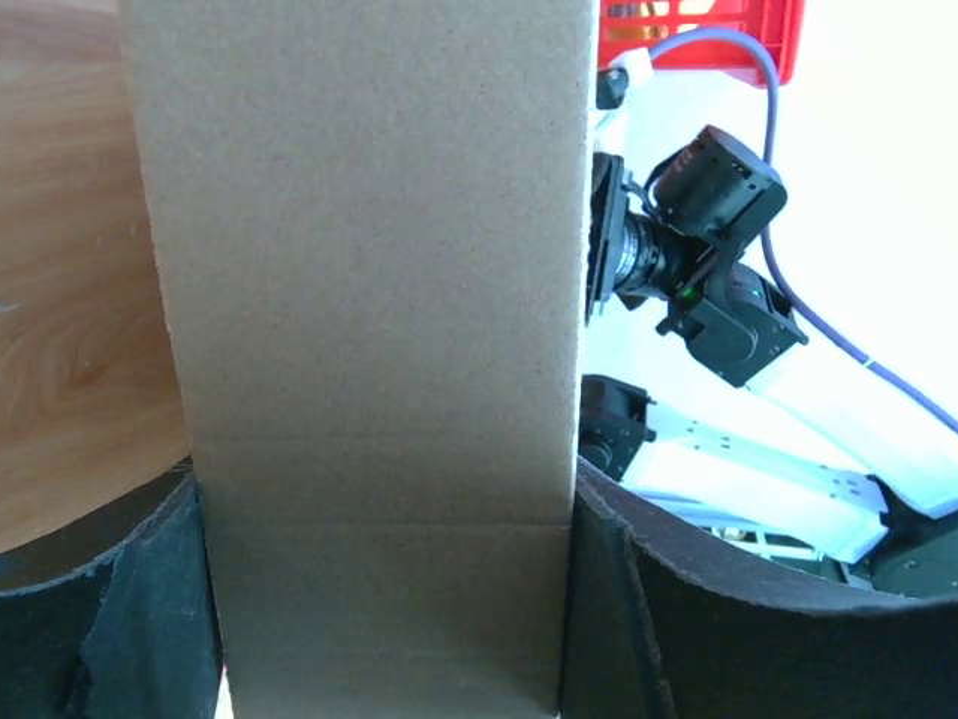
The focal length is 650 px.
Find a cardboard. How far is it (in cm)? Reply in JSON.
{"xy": [364, 128], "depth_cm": 8.3}
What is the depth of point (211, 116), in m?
0.085
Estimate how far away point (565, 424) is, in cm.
9.6
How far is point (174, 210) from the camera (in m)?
0.089
